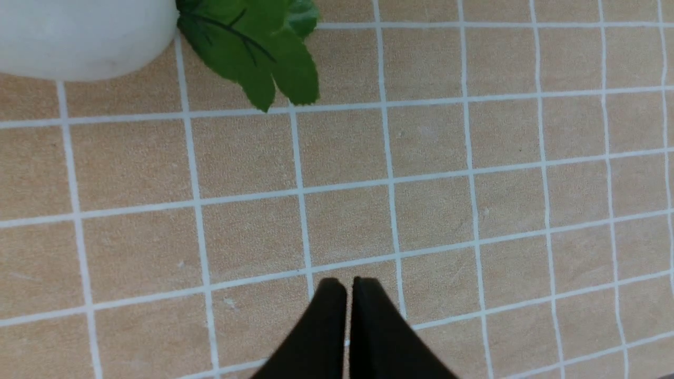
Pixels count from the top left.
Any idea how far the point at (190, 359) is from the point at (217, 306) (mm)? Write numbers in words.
twenty-six millimetres
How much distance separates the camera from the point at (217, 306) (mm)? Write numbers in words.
two hundred twenty-two millimetres
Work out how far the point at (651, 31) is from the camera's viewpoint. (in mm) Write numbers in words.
three hundred fifteen millimetres
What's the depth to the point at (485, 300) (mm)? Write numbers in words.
two hundred seventy-one millimetres
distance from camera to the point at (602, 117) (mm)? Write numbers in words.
three hundred millimetres
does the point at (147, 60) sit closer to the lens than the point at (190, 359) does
yes
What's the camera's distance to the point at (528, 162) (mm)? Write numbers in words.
two hundred eighty millimetres
